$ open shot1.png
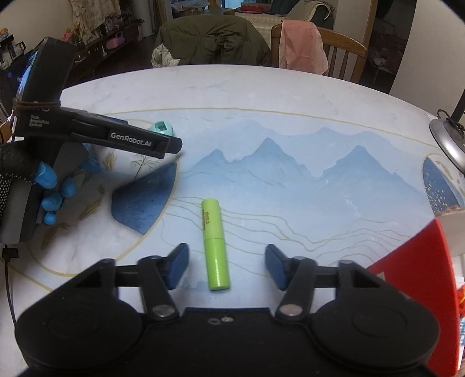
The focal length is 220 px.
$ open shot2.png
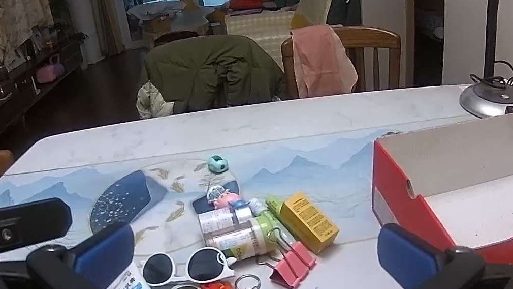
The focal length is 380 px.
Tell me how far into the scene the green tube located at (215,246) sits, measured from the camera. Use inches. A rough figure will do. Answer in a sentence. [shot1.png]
The depth is 7 inches.
